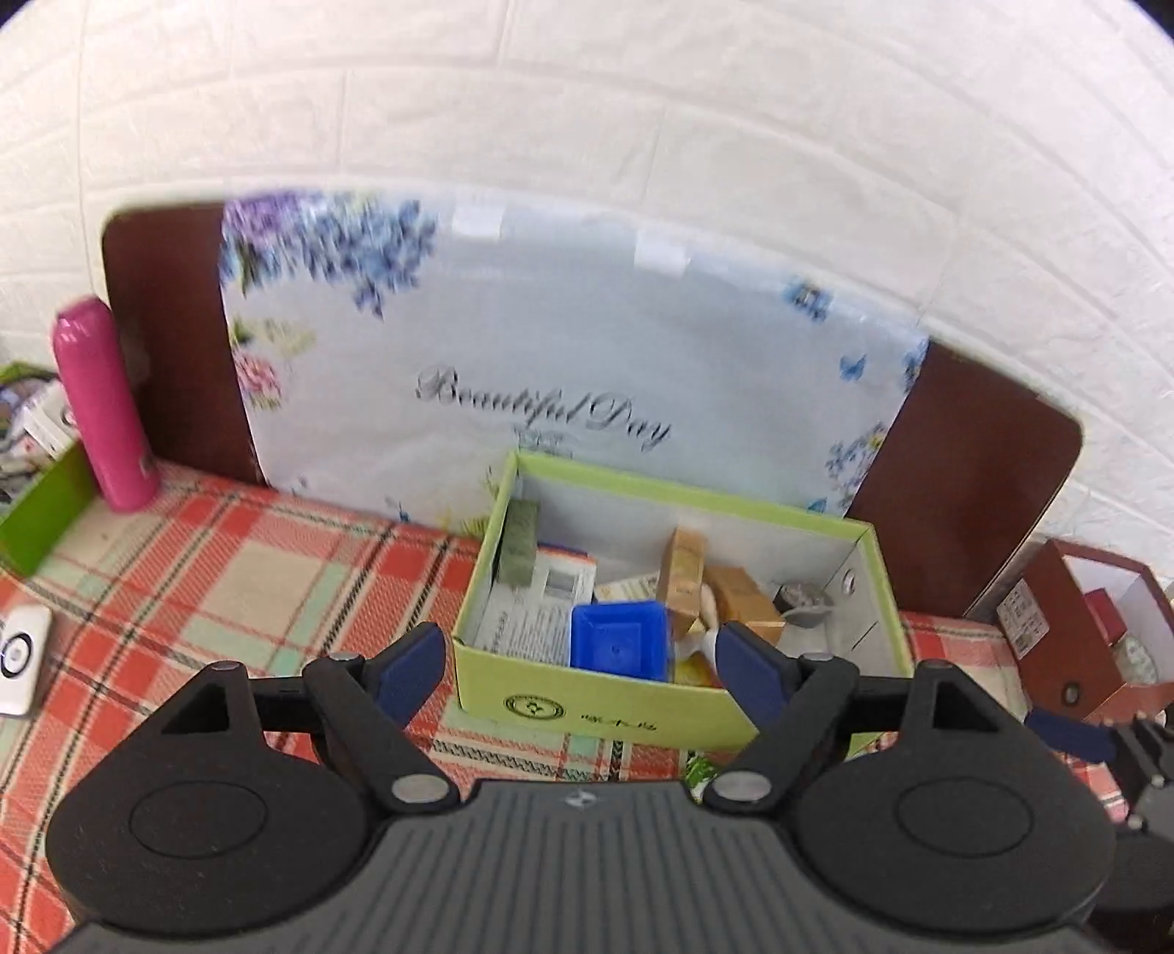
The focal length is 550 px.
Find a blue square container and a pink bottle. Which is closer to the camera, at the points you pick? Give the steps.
Blue square container: at (613, 637), depth ≈ 29.6 cm
Pink bottle: at (124, 452), depth ≈ 35.0 cm
Comparison: 29.6 < 35.0
Answer: blue square container
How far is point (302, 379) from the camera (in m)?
0.352
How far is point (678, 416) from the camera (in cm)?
34.7
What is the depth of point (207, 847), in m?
0.042
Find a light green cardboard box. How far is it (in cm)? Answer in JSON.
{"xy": [621, 518], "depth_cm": 39.8}
